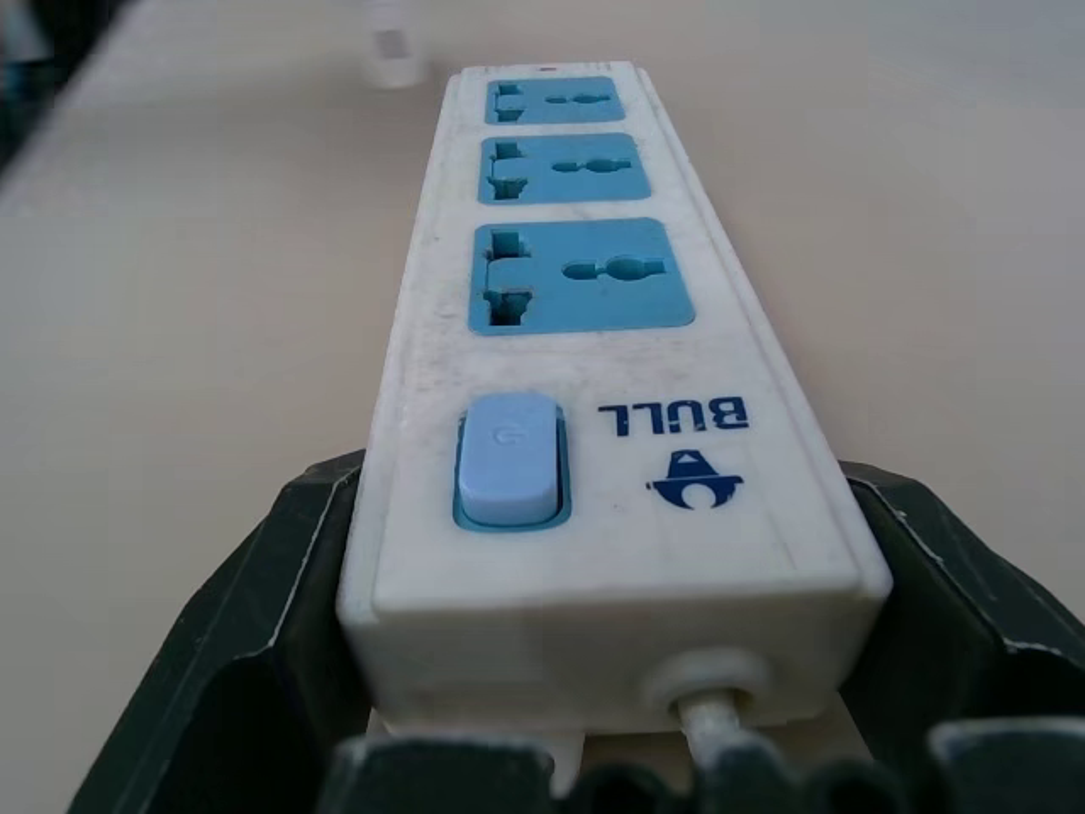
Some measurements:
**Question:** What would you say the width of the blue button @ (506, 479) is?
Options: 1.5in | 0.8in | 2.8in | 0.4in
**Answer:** 0.4in

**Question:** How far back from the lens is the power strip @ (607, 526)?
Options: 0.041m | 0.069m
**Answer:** 0.069m

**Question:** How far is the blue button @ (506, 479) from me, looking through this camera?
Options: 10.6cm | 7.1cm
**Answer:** 7.1cm

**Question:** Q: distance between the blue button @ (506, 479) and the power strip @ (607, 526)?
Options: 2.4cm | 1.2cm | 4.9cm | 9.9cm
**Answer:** 1.2cm

